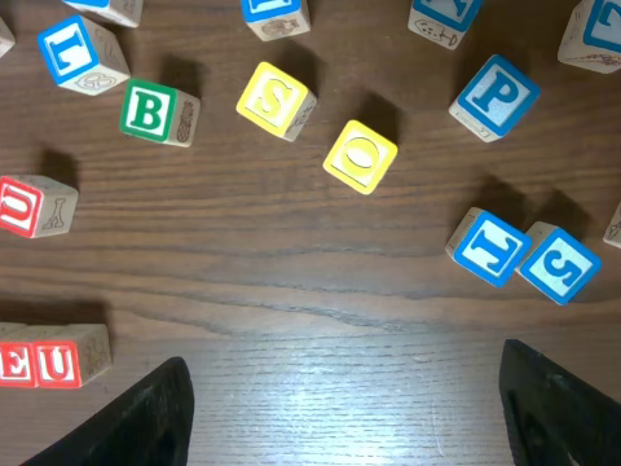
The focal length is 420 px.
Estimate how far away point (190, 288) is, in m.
0.270
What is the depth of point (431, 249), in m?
0.247
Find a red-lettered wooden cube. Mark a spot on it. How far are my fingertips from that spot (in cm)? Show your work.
Where the fingertips would meet: at (332, 385), depth: about 9.5 cm
Red-lettered wooden cube: at (71, 355), depth: about 25.3 cm
Forward = object depth - fingertip depth = 25.3 - 9.5 = 15.8 cm
Right of the fingertips: about -15.9 cm
Down from the fingertips: about 4.1 cm
Distance = sqrt(forward^2 + right^2 + down^2) = sqrt(15.8^2 + (-15.9)^2 + 4.1^2) = 22.8 cm
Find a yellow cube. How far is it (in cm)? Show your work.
Pixel: (361, 154)
Edge pixels: (335, 142), (385, 173)
Size in the image = sqrt((385 - 335)^2 + (173 - 142)^2) = 59 px
Actual size: about 3.0 cm
Depth = focal length * actual size / size in the image = 420 * 3.0 / 59 = 21.4 cm
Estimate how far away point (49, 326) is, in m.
0.284
